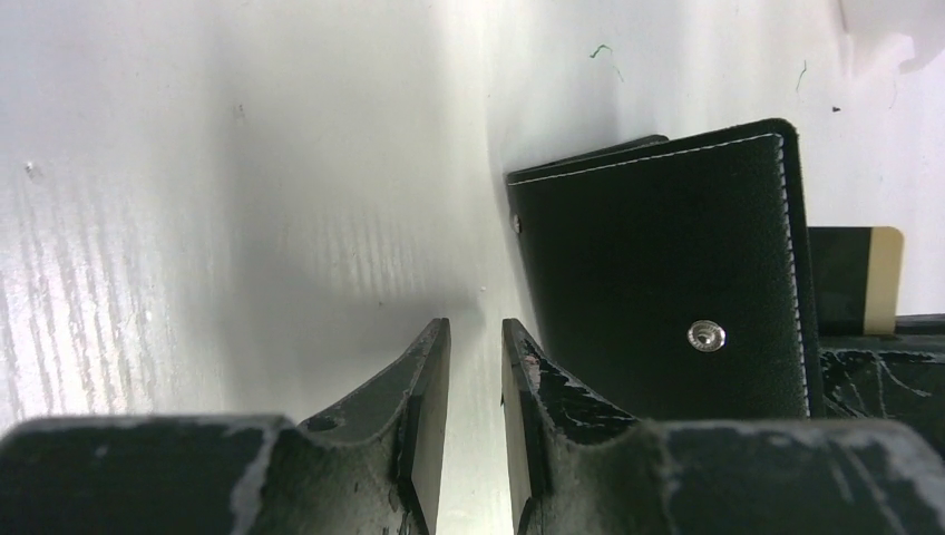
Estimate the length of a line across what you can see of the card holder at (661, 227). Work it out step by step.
Physical size ≈ 7.8 cm
Edge pixels: (531, 296), (809, 266)
Size in the image = sqrt((809 - 531)^2 + (296 - 266)^2) = 280 px
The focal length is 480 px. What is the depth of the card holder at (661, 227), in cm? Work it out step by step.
Distance = focal length * physical size / size in the image = 480 * 7.8 / 280 = 13.4 cm
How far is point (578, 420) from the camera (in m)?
0.073
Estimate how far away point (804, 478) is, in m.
0.031
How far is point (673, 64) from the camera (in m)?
0.193
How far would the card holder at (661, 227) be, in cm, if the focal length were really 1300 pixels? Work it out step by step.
Distance = focal length * physical size / size in the image = 1300 * 7.8 / 280 = 36.2 cm
